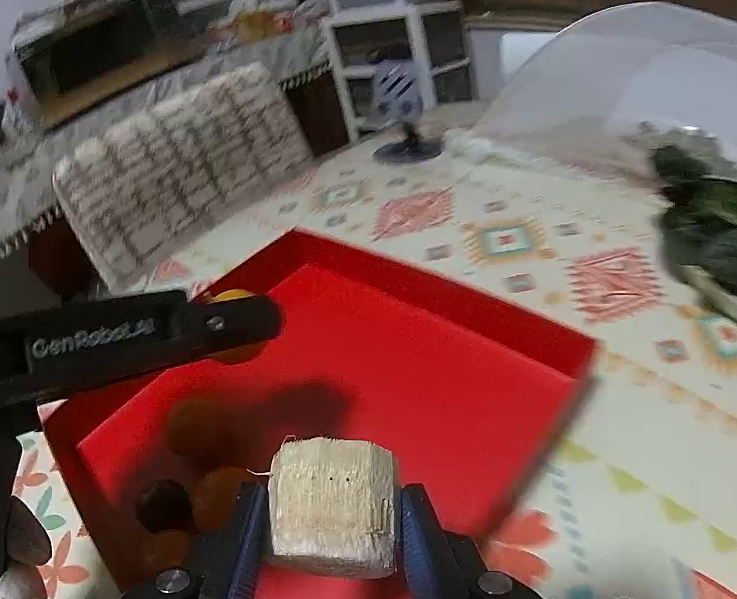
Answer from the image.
Input: What distance is point (183,500) from the camera at, in mm? A rough figure will do. Reply in plain English.
Output: Somewhere near 193 millimeters.
Input: Going by depth from the camera, is point (517,325) the nearer one relative to point (458,241)?
Output: yes
Input: Give me the depth of point (463,508). Give it in mm. A rough figure will do. Reply in plain English.
Output: Roughly 183 millimeters from the viewpoint.
Input: Please determine how far apart point (183,500) and point (458,241) are. Give it in mm. A rough figure will do. Reply in plain English.
Output: Around 270 millimeters, point to point.
Input: Which has the larger distance to the camera, point (206,447) or point (395,175)? Reply in plain English.
Output: Point (395,175) sits farther back.
Input: Are the camera and point (546,146) separated by more than 1000 millimeters?
Output: no
